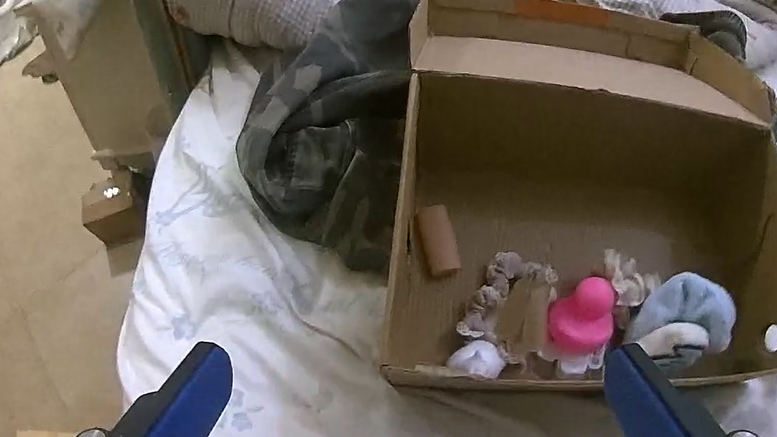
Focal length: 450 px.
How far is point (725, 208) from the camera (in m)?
0.329
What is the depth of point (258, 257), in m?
0.330
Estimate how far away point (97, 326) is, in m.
0.770
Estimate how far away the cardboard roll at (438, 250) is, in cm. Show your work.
Physical span ≈ 5.5 cm
Edge pixels: (427, 206), (446, 276)
Span in the image = √((446 - 427)² + (276 - 206)²) = 73 px
Depth = focal length · physical span / span in the image = 450 · 5.5 / 73 = 33.9 cm
